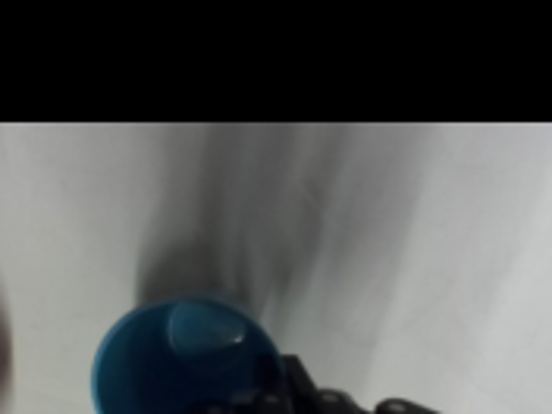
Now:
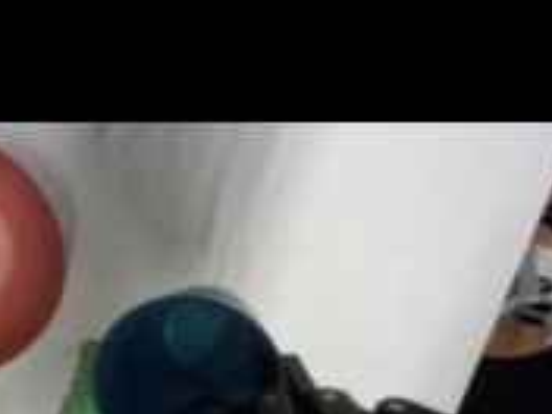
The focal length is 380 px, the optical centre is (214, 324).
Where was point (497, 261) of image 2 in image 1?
out of view
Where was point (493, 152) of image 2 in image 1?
out of view
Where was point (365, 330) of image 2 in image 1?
[533, 364]
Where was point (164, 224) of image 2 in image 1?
[135, 255]
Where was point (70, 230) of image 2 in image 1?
out of view
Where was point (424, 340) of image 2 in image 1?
out of view
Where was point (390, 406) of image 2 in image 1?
on the gripper
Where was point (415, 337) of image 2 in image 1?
out of view
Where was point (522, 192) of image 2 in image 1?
out of view
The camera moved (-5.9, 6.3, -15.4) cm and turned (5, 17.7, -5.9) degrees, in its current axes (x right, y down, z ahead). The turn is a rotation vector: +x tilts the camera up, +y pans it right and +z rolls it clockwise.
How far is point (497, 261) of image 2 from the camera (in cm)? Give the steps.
In image 1: out of view, so can't triangulate
Depth by eye ≈ 51.6 cm
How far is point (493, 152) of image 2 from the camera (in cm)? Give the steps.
In image 1: out of view, so can't triangulate
Depth by eye ≈ 46.2 cm
